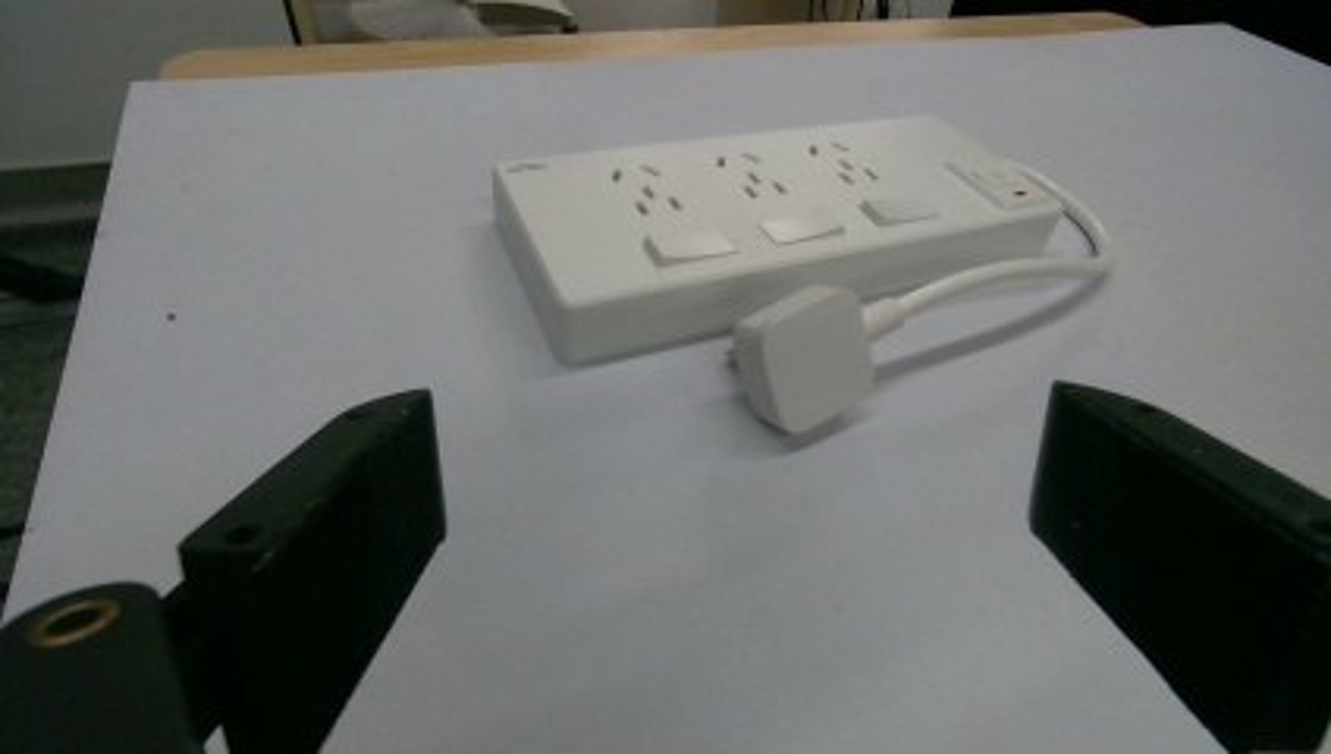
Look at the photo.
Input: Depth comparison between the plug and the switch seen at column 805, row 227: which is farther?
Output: switch
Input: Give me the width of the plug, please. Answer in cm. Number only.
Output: 4
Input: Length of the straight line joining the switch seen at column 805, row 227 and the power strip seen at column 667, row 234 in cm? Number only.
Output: 5
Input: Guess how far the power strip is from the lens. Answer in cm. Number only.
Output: 23
